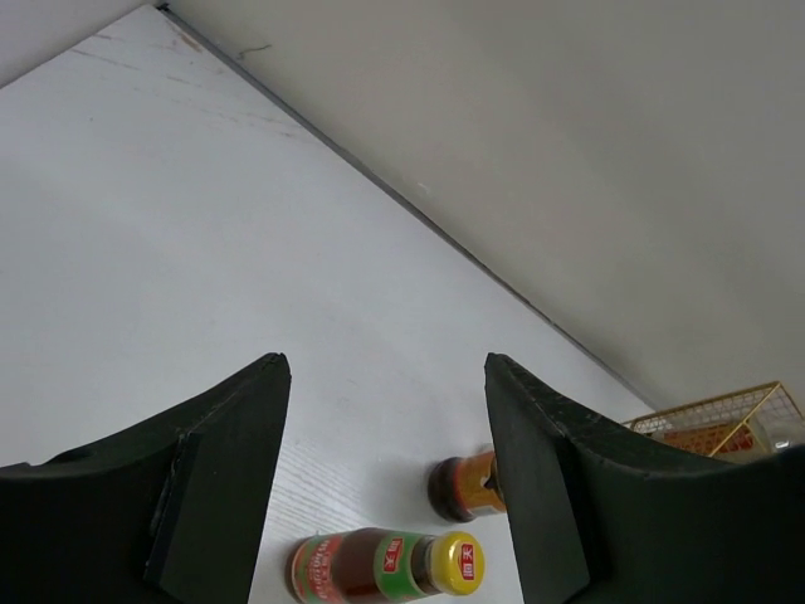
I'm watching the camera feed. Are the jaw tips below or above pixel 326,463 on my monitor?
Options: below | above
above

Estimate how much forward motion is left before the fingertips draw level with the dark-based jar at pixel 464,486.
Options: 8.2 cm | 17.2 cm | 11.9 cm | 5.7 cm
8.2 cm

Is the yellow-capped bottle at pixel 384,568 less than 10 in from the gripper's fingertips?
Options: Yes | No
Yes

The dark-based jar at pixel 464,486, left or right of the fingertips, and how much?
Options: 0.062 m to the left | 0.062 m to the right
0.062 m to the right

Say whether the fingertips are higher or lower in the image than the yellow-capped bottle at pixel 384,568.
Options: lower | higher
higher

